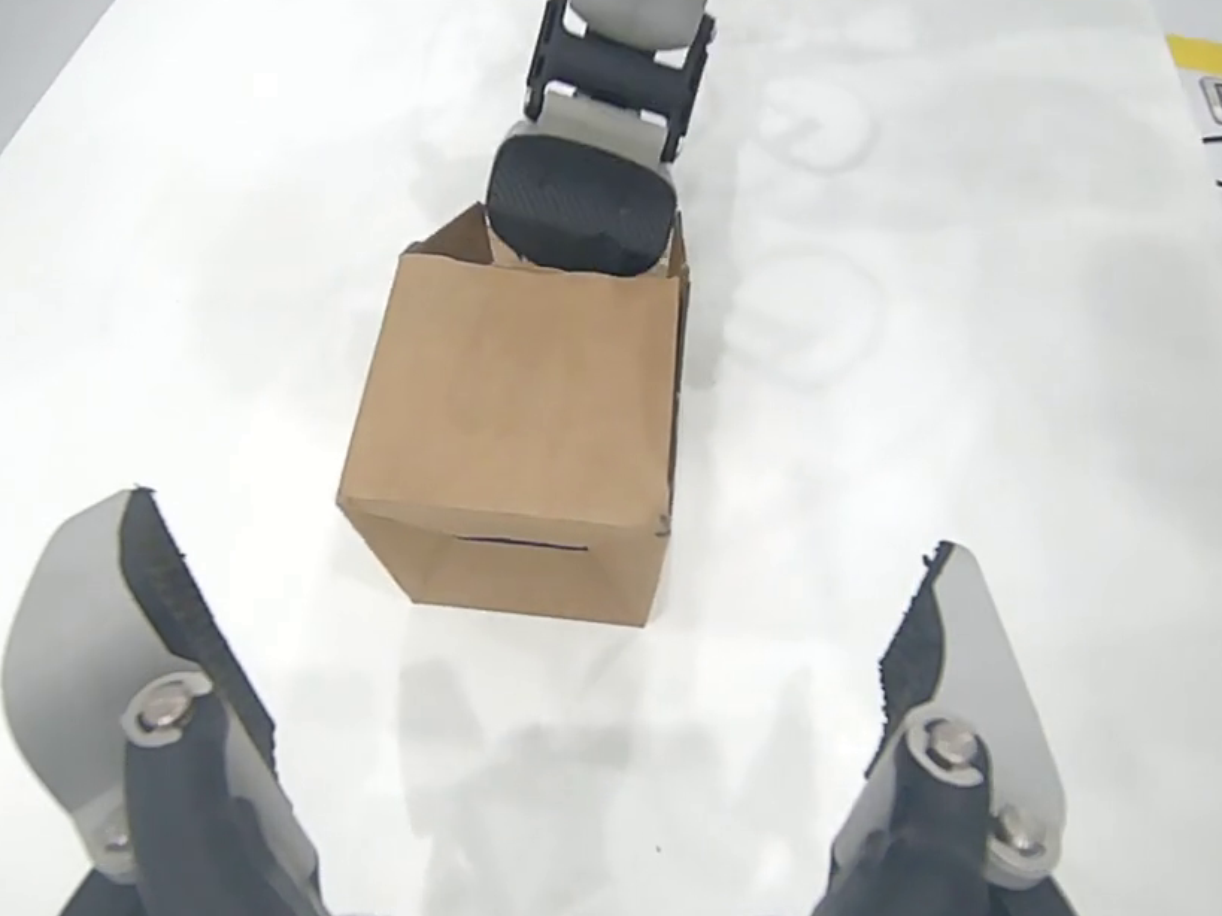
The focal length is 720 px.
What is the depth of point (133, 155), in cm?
34.0
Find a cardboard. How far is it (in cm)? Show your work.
Location: (515, 434)
Opposite edges: (362, 392), (674, 436)
Size in the image = √((674 - 362)² + (436 - 392)²) = 315 px
Actual size ≈ 8.1 cm
Distance = focal length × actual size / size in the image = 720 × 8.1 / 315 = 18.5 cm
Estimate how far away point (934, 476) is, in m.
0.27
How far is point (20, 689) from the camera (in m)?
0.08
